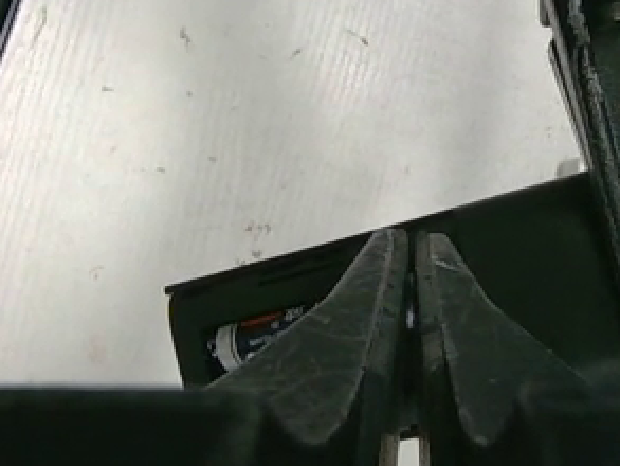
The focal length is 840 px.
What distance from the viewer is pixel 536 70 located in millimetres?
392

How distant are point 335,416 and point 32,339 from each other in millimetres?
295

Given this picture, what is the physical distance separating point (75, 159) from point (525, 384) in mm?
296

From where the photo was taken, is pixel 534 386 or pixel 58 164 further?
pixel 58 164

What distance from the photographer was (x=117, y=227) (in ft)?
1.160

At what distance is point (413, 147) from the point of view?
37.9cm

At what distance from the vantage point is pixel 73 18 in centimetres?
35.3

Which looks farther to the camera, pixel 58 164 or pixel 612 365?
pixel 58 164

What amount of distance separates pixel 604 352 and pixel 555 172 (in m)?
0.265

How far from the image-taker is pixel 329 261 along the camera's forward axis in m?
0.160

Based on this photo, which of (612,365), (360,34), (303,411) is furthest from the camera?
(360,34)

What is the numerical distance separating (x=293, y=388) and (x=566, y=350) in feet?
0.249

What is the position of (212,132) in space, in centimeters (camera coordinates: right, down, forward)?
(-4.1, -4.3, 36.2)

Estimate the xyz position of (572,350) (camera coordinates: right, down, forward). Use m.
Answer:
(0.046, 0.021, 0.143)

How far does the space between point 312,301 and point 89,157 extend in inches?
8.53

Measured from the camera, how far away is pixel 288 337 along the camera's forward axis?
99mm

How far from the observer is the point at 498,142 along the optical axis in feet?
1.269

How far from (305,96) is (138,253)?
9.7 centimetres

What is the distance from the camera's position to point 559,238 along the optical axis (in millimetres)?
143

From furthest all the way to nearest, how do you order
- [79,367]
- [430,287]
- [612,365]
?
[79,367], [612,365], [430,287]

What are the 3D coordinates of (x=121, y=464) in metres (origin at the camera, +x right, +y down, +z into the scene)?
(-0.007, 0.009, 0.034)

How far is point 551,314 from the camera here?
143 mm

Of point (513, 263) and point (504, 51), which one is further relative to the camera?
point (504, 51)
